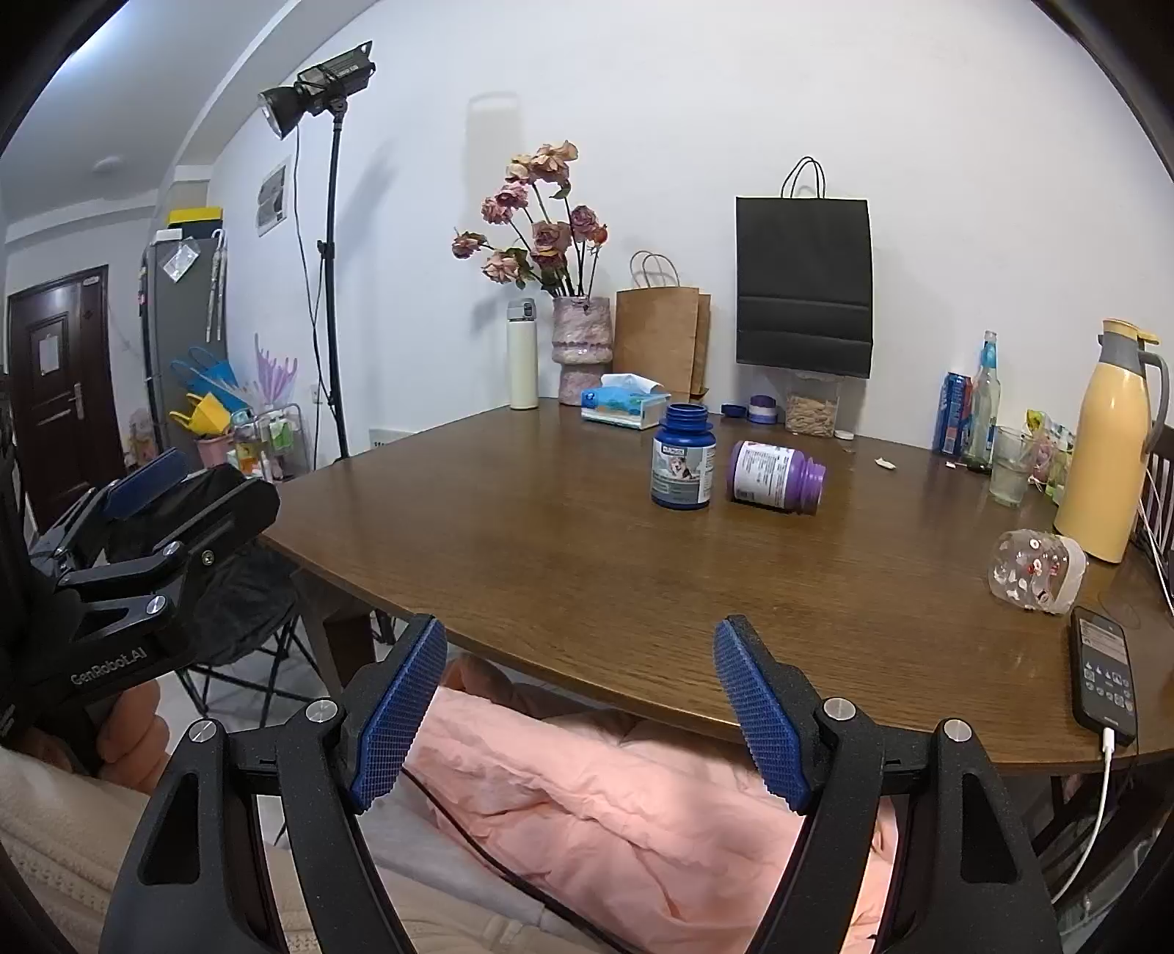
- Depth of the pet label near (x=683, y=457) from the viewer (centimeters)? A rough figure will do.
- Maybe 43 centimeters.
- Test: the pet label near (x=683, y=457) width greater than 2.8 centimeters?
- Yes.
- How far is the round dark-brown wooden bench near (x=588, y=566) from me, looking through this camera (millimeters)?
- It's 352 millimeters away.
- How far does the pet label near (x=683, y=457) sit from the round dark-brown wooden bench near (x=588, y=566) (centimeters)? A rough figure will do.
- 15 centimeters
